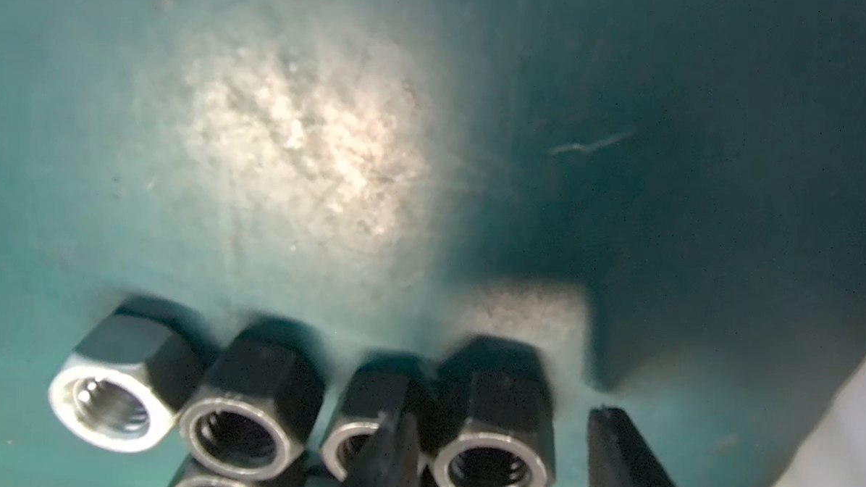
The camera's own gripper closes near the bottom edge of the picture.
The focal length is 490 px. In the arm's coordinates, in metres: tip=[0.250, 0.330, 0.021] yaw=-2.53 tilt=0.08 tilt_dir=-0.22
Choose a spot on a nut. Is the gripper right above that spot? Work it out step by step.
Nut: pixel (490, 464)
Going straight down, the gripper lands at: (493, 449)
Error right in the picture ≈ -0.001 m
Error up in the picture ≈ -0.004 m
Picture right, in the arm's axes = (cos(yaw), sin(yaw)) = (cos(-2.53), sin(-2.53)) = (-0.819, -0.574)
Picture up, in the arm's axes = (-sin(yaw), cos(yaw)) = (0.574, -0.819)
Move = error right × picture right + error up × picture up = -0.001 × (-0.819, -0.574) + (-0.004) × (0.574, -0.819) = (-0.001, 0.004) m
New position = tip + move = (0.250, 0.330) + (-0.001, 0.004) = (0.249, 0.334) m
Length of the move = √((-0.001)² + 0.004²) = 0.004 m
Lined up (within 0.02 m)? 0.004 < 0.02, so yes
